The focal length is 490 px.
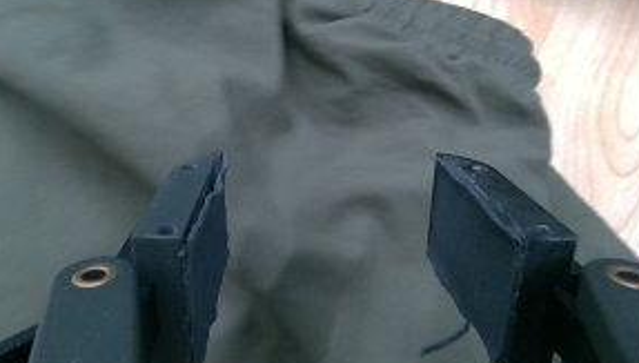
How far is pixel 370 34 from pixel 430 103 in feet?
0.11

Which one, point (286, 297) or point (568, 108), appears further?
point (568, 108)

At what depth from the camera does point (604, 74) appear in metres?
0.24

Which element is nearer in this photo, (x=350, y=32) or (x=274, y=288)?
(x=274, y=288)

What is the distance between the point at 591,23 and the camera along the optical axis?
257mm

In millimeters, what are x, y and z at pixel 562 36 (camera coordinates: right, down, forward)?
(123, -74, 250)

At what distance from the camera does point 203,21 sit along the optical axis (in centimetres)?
16.3

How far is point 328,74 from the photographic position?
181 millimetres

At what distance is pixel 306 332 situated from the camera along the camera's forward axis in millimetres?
140

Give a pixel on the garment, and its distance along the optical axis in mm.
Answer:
(283, 65), 174 mm

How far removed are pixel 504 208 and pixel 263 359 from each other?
87 mm

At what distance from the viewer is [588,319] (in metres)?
0.07

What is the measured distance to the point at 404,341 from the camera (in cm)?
14.4

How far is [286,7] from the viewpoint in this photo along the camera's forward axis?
0.586 feet

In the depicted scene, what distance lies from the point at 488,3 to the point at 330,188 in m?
0.16

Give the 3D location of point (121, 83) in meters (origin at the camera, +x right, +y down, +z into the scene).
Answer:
(-0.062, -0.031, 0.146)

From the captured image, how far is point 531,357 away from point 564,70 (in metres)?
0.20
